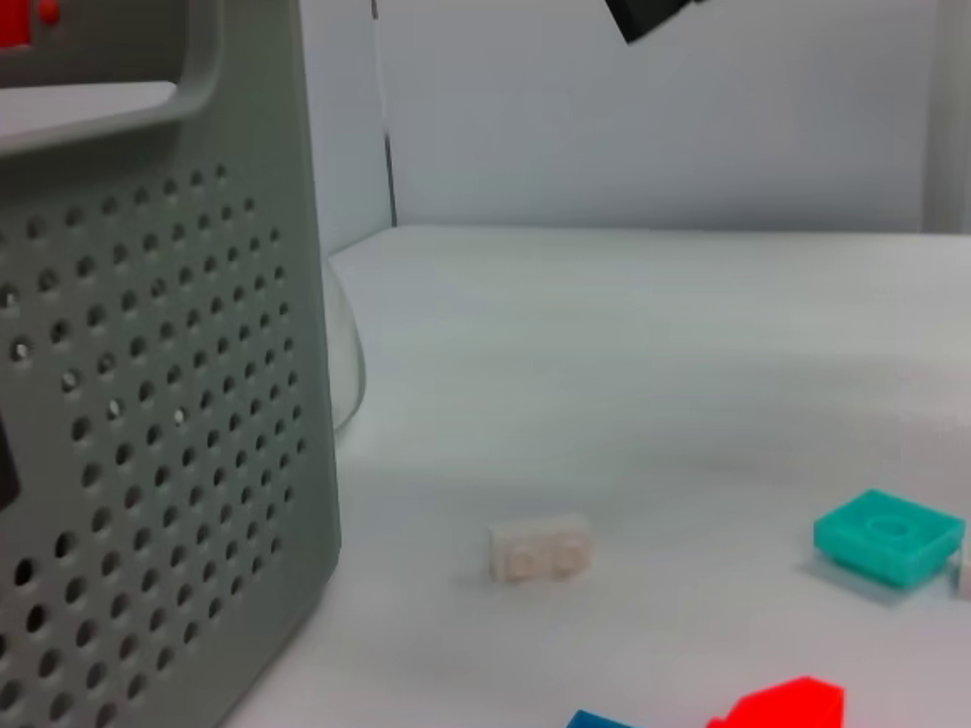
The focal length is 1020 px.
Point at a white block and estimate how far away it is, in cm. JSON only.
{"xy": [529, 549], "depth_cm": 32.0}
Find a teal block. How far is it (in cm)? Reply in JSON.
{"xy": [879, 534], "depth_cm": 31.1}
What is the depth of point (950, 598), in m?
0.296
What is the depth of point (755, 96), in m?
0.722
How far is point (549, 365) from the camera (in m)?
0.502
